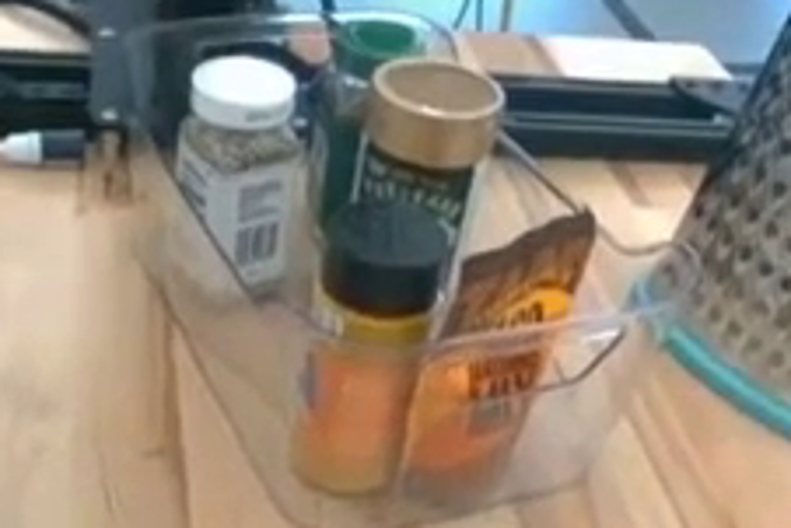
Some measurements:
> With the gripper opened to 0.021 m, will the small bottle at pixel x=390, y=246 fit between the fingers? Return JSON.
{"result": false}
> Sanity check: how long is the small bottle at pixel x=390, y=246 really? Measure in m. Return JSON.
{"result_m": 0.113}
